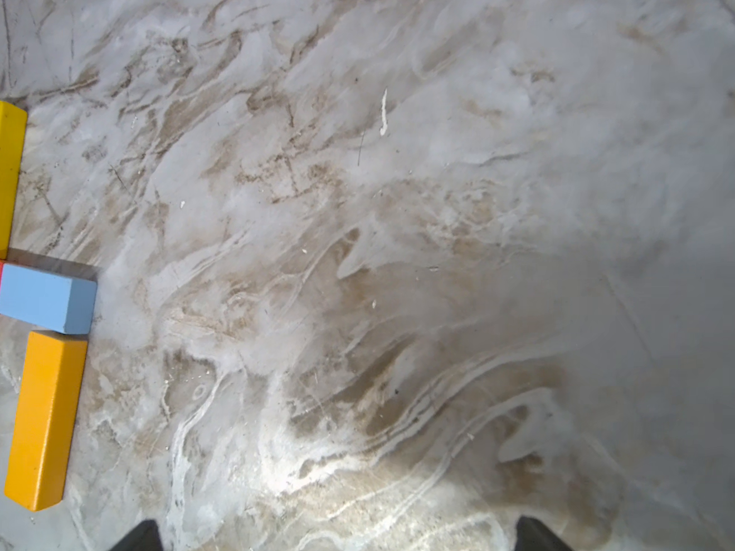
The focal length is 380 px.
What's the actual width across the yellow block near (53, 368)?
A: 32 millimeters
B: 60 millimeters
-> A: 32 millimeters
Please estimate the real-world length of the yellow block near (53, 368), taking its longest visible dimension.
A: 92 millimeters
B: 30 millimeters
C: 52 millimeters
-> A: 92 millimeters
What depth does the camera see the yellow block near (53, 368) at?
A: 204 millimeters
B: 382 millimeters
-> A: 204 millimeters
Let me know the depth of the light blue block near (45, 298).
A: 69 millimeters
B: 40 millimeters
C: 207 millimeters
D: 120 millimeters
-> C: 207 millimeters
